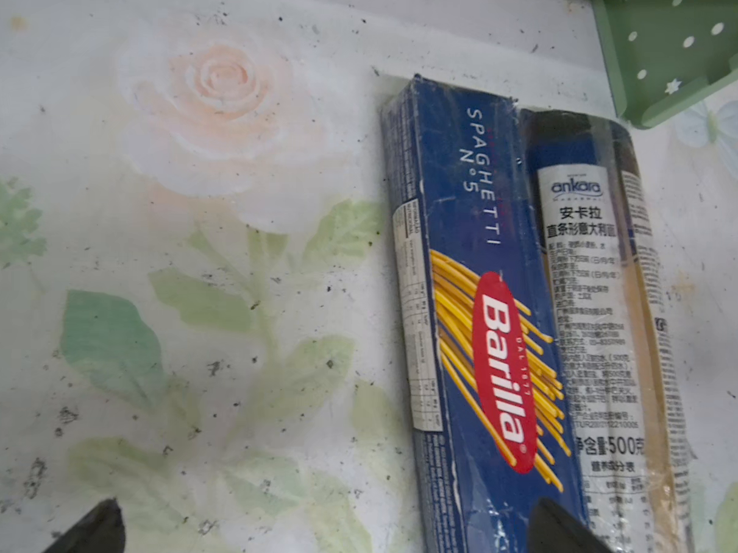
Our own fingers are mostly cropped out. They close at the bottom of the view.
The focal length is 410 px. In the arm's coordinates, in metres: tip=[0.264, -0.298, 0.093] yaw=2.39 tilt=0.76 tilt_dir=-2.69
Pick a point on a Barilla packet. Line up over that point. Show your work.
Barilla packet: at (491, 420)
Where the gripper would land: (271, 470)
Error right in the picture ≈ 0.091 m
Error up in the picture ≈ 0.017 m
Picture right, in the arm's axes = (cos(yaw), sin(yaw)) = (cos(2.39), sin(2.39)) = (-0.731, 0.683)
Picture up, in the arm's axes = (-sin(yaw), cos(yaw)) = (-0.683, -0.731)
Move = error right × picture right + error up × picture up = 0.091 × (-0.731, 0.683) + 0.017 × (-0.683, -0.731) = (-0.078, 0.050) m
Target = tip + move = (0.264, -0.298) + (-0.078, 0.050) = (0.186, -0.248) m
Distance to move = √((-0.078)² + 0.050²) = 0.093 m
Already lined up (within 0.02 m)? 0.093 ≥ 0.02, so no
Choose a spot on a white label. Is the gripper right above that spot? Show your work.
White label: at (406, 220)
Where the gripper would land: (271, 470)
Error right in the picture ≈ 0.059 m
Error up in the picture ≈ 0.103 m
Picture right, in the arm's axes = (cos(yaw), sin(yaw)) = (cos(2.39), sin(2.39)) = (-0.731, 0.683)
Picture up, in the arm's axes = (-sin(yaw), cos(yaw)) = (-0.683, -0.731)
Move = error right × picture right + error up × picture up = 0.059 × (-0.731, 0.683) + 0.103 × (-0.683, -0.731) = (-0.113, -0.035) m
Target = tip + move = (0.264, -0.298) + (-0.113, -0.035) = (0.151, -0.333) m
Distance to move = √((-0.113)² + (-0.035)²) = 0.118 m
Lined up (within 0.02 m)? 0.118 ≥ 0.02, so no
